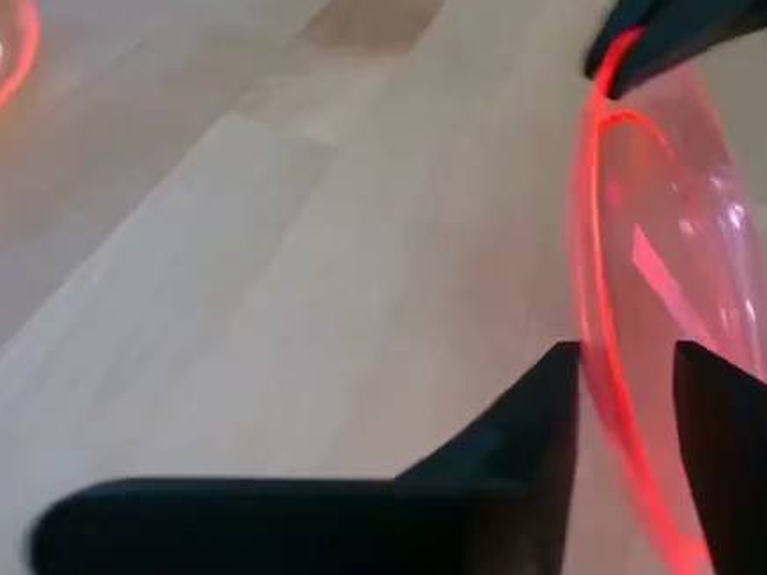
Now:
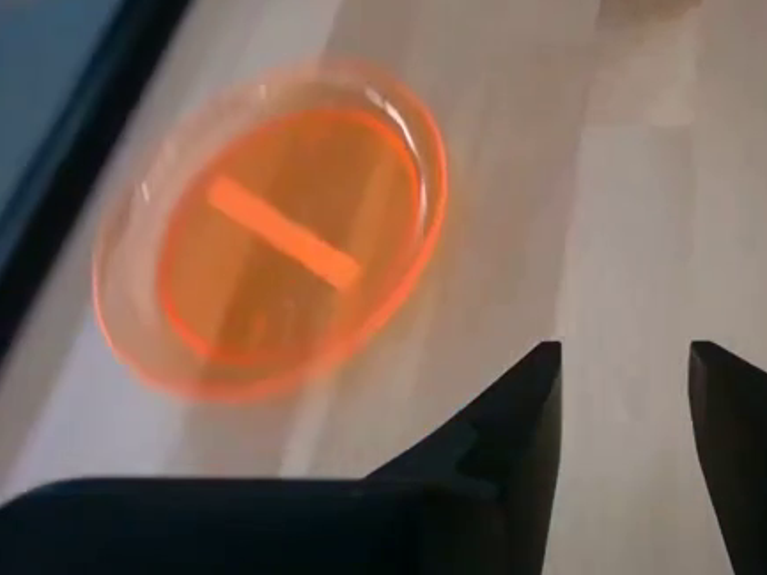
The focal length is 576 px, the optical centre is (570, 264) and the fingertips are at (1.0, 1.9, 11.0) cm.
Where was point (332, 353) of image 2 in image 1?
out of view
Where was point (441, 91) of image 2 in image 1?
[80, 24]
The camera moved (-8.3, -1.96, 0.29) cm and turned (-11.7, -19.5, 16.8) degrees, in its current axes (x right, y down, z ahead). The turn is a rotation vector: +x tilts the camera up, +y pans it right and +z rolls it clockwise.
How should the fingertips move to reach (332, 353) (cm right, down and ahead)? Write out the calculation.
Same point in image 1: out of view, so can't triangulate
Depth by eye ≈ 22.6 cm
Right of the camera = (x - centre x) × depth / focal length = (332 - 570) × 22.6 / 576 = -9.3 cm
Down from the camera = (y - centre y) × depth / focal length = (353 - 264) × 22.6 / 576 = 3.5 cm
Offset = (right, down, depth) - fingertips = (-9.3, 3.5, 22.6) - (1.0, 1.9, 11.0) = (-10.3, 1.6, 11.6) cm
Is that point where the fingertips would close? no
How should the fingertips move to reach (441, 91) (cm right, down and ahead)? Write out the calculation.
Same point in image 1: (80, 24)
Lens distortion: small
With the camera's turn undone = (80, 24) rotated by (11.7, 19.5, -16.8) degrees = (273, 54)
Disparity in x = 273 - 441 = -168 px
Pixels from centre = 273 - 570 = -297 px
Depth = (focal length × move right - pixels from centre × move ahead) / disparity = (576 × (-8.3) - (-297) × 0.29) / (-168) = (-4780.8 - (-86.13)) / (-168) = -4694.67 / (-168) = 27.9 cm
Right of the camera = (x - centre x) × depth / focal length = (441 - 570) × 27.9 / 576 = -6.2 cm
Down from the camera = (y - centre y) × depth / focal length = (91 - 264) × 27.9 / 576 = -8.4 cm
Offset = (right, down, depth) - fingertips = (-6.2, -8.4, 27.9) - (1.0, 1.9, 11.0) = (-7.2, -10.3, 16.9) cm
Is that point where the fingertips would close? no
